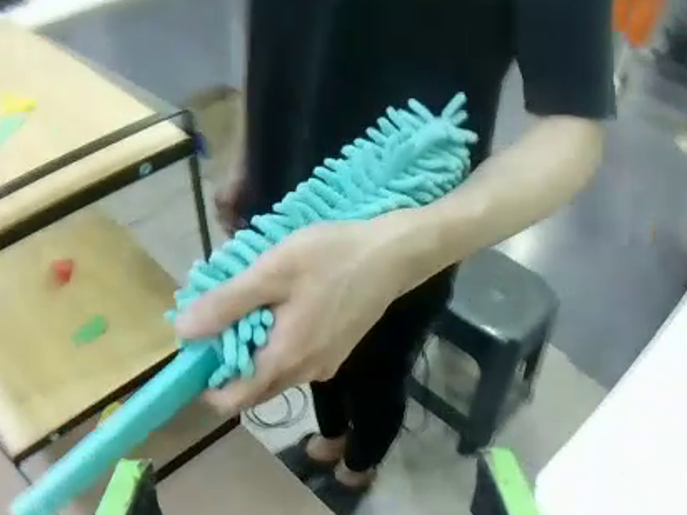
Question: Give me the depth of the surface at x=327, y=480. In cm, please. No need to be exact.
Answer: It's roughly 138cm from the lens.

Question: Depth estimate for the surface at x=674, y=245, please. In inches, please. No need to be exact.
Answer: 78in or so.

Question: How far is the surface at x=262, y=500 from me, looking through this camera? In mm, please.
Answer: Roughly 538mm.

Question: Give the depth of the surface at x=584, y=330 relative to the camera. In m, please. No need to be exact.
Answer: Somewhere near 1.74m.

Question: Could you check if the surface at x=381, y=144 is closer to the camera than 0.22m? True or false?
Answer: False.

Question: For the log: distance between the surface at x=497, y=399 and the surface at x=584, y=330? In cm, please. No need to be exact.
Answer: About 54cm.

